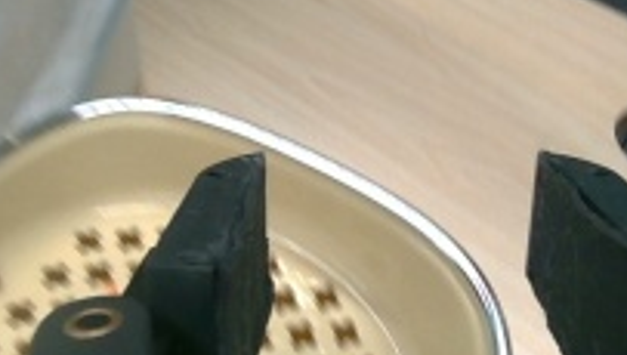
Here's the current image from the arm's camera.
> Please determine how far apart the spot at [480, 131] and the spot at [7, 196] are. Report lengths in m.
0.240
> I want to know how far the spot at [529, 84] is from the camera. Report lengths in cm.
36.7
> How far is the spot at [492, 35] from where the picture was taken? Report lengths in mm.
390
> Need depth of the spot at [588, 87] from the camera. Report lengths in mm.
366
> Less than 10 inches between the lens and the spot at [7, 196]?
Yes.
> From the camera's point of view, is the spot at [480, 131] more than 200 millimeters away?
Yes.
